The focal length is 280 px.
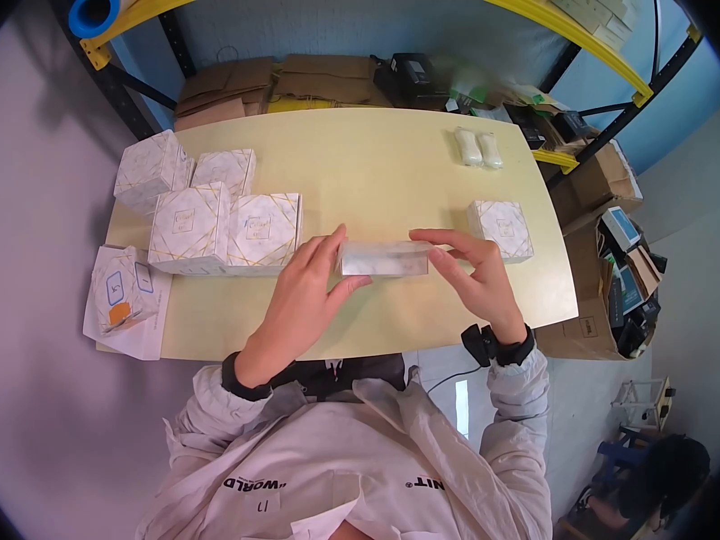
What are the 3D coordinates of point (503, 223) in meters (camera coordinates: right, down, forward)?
(0.255, -0.081, 0.437)

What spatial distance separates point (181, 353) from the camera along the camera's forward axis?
0.37m

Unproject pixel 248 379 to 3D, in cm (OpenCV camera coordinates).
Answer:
(-12.6, 12.5, 27.7)

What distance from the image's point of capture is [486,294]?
0.915 feet

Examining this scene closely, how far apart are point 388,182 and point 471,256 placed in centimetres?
24.0

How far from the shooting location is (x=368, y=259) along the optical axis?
0.32 metres

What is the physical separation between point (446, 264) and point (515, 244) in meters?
0.24

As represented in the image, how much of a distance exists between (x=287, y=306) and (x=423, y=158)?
0.40m

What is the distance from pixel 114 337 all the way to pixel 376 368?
1.757 feet

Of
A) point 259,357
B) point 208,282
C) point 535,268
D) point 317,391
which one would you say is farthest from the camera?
point 317,391

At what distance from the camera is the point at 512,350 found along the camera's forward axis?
306mm

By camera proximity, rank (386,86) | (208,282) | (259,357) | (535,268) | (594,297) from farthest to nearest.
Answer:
(594,297), (386,86), (535,268), (208,282), (259,357)

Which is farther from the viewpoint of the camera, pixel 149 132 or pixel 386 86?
pixel 386 86

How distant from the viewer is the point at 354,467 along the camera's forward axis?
0.26 meters

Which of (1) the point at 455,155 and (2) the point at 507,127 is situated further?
(2) the point at 507,127

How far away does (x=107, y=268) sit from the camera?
29.8 cm

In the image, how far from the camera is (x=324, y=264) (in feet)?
0.95

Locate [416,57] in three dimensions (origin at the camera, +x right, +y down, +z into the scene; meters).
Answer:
(0.168, -0.605, 0.602)

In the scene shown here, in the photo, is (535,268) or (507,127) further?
(507,127)

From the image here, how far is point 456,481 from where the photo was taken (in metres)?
0.23

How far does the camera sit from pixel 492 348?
33.8cm

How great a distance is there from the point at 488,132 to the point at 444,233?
397 millimetres

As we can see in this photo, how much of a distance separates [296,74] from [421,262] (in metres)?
0.75
